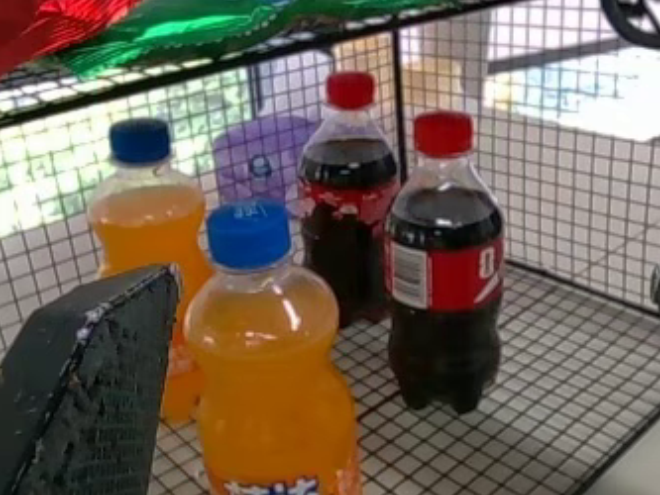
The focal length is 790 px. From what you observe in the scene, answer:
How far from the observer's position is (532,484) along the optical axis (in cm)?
35.2

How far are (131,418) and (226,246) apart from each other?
0.184m

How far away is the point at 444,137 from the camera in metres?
0.357

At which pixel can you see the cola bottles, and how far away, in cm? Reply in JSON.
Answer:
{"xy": [444, 278], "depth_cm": 36.2}

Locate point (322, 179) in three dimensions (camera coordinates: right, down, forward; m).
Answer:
(-0.004, -0.038, 0.435)

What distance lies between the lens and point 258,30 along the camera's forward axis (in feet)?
0.807

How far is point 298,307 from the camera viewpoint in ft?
0.910

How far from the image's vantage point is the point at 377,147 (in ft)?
1.444

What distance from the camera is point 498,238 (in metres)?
0.368

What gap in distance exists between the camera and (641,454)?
36.5 cm

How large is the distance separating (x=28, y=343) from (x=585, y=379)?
388mm

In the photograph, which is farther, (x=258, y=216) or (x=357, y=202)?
(x=357, y=202)

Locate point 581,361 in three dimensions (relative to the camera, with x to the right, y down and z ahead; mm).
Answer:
(141, 64, 434)

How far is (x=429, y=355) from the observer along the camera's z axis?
0.384 meters

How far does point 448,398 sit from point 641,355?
12.1cm

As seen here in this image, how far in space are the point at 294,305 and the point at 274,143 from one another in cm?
35.7

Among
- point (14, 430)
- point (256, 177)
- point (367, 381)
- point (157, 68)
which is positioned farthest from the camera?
point (256, 177)

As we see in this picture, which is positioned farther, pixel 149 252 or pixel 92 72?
pixel 149 252
